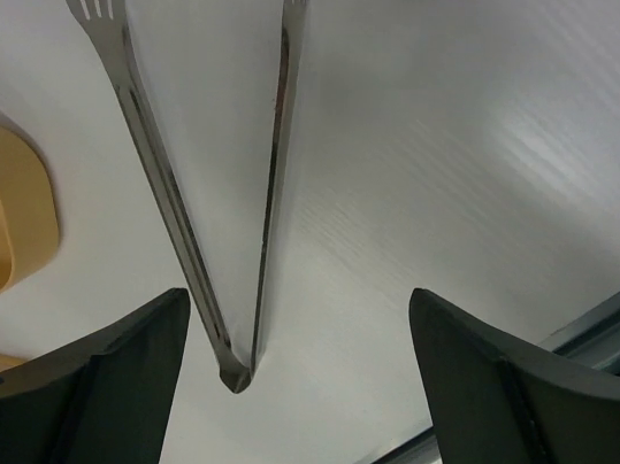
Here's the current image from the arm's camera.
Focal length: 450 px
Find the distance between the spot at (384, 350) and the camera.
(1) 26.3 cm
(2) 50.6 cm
1
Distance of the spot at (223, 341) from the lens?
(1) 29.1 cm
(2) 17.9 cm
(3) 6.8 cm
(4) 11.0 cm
1
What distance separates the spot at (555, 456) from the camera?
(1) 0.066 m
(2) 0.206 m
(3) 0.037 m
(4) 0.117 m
1
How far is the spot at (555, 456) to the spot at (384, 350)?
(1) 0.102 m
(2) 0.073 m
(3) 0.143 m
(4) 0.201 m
4
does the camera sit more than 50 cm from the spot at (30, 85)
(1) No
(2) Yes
1
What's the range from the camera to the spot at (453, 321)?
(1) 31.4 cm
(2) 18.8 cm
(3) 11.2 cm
3
